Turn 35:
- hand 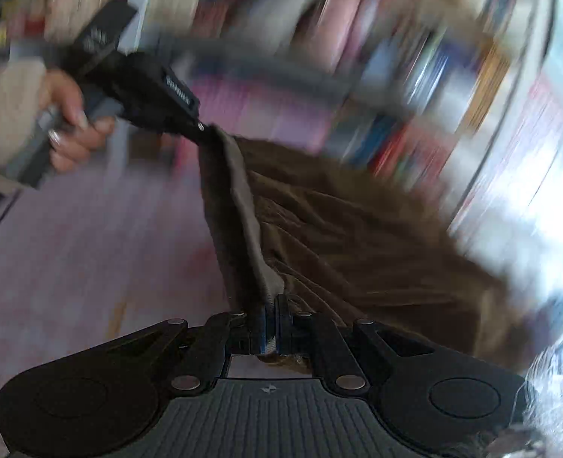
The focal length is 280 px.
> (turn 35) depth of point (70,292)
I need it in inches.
Point (70,292) lies at roughly 11.9 in from the camera.
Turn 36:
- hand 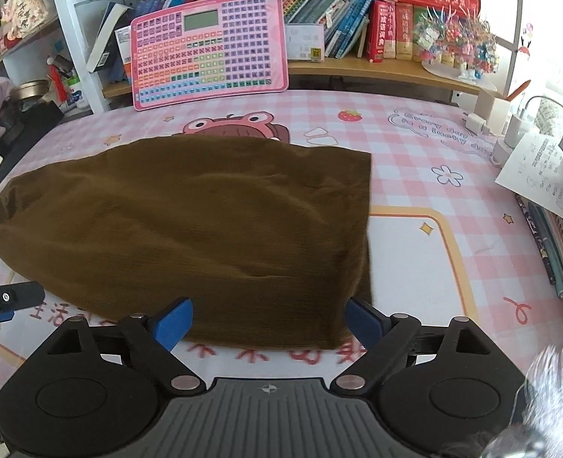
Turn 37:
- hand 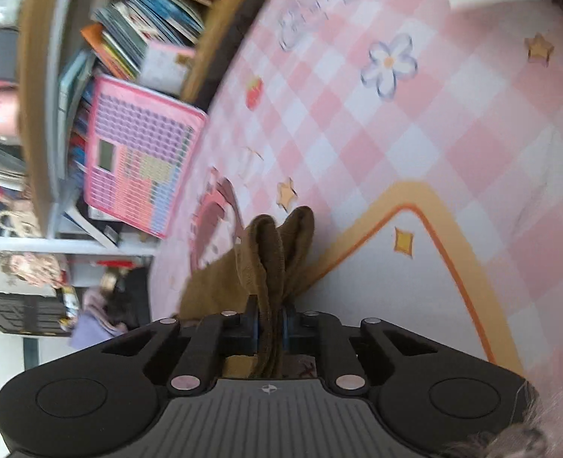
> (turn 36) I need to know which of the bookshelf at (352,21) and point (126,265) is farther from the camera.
From the camera's viewpoint, the farther of the bookshelf at (352,21) and point (126,265) is the bookshelf at (352,21).
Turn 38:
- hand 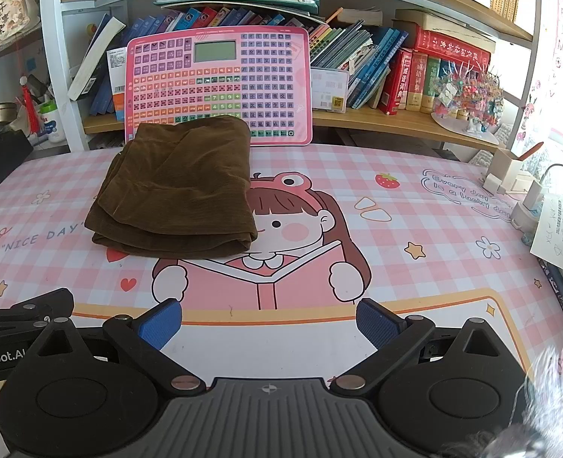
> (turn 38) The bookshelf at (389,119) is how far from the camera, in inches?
The distance between the lens and the bookshelf at (389,119) is 19.2 in.
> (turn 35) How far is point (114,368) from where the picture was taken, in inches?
In camera coordinates, point (114,368) has a depth of 2.1 in.
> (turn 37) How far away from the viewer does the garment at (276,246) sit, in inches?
Along the camera's viewing axis, the garment at (276,246) is 5.0 in out.
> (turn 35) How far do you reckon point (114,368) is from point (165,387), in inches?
Between point (114,368) and point (165,387), the distance is 0.6 in.
